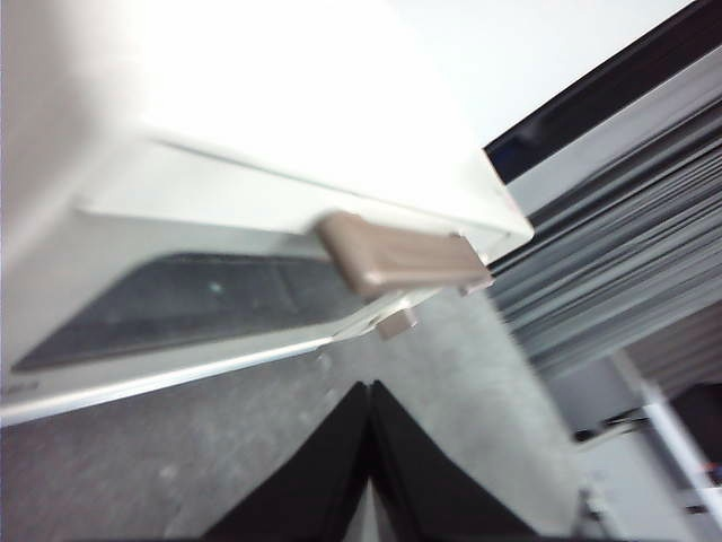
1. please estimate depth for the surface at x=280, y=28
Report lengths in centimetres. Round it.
16 centimetres, roughly.
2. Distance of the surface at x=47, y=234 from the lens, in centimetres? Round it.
Depth: 11 centimetres.
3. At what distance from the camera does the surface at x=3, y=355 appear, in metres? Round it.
Looks like 0.16 metres.
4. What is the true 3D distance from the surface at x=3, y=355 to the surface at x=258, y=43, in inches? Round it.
Around 5 inches, point to point.
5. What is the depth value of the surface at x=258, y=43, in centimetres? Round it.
Depth: 14 centimetres.
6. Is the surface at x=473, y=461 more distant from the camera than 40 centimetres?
Yes.
